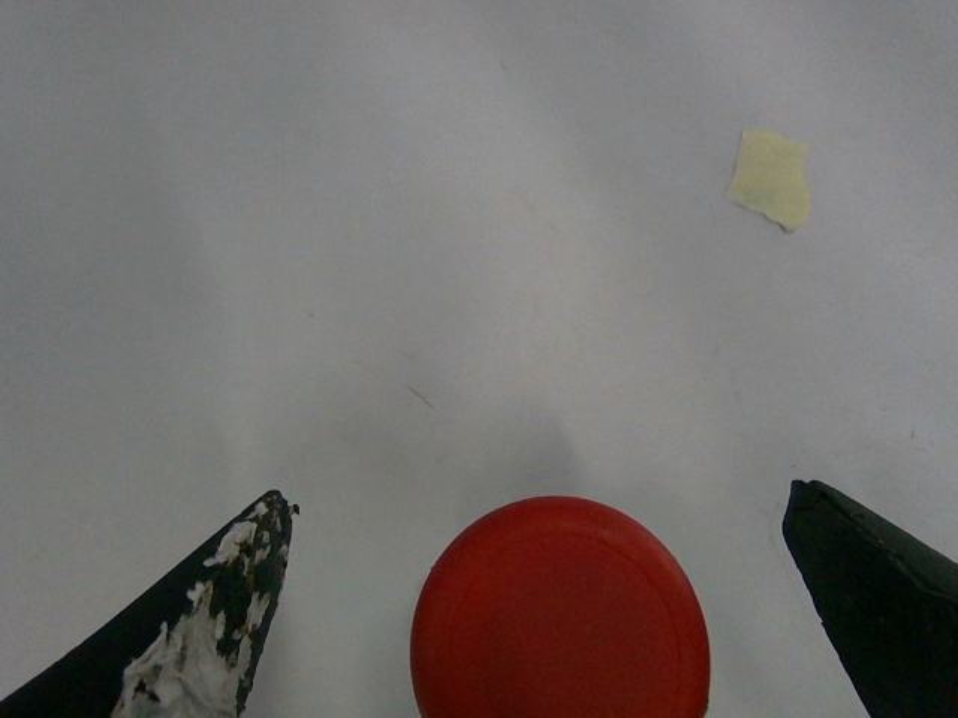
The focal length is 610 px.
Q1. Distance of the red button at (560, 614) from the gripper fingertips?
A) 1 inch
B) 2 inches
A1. A

